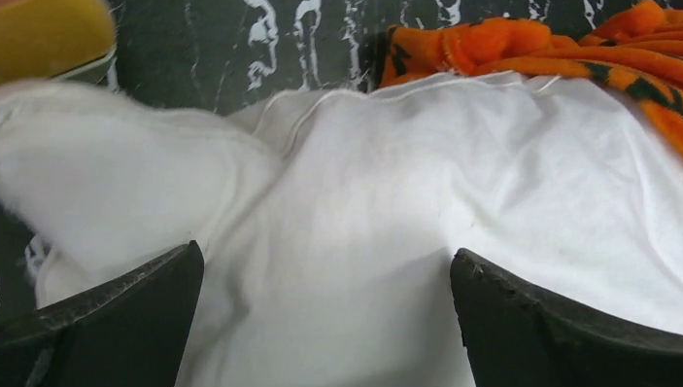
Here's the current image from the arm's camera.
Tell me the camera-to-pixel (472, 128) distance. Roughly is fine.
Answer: The range from the camera to pixel (472, 128) is 18 centimeters.
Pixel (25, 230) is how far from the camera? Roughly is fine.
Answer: In camera coordinates, pixel (25, 230) has a depth of 29 centimeters.
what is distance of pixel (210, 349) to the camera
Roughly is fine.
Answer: Pixel (210, 349) has a depth from the camera of 14 centimeters.
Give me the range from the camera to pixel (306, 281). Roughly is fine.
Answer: The distance from the camera to pixel (306, 281) is 15 centimeters.
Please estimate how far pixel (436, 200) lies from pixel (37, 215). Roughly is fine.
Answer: A straight line from pixel (436, 200) to pixel (37, 215) would be 14 centimeters long.
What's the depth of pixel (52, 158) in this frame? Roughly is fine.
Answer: The camera sees pixel (52, 158) at a depth of 14 centimeters.
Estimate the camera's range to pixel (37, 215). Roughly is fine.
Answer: In camera coordinates, pixel (37, 215) has a depth of 14 centimeters.
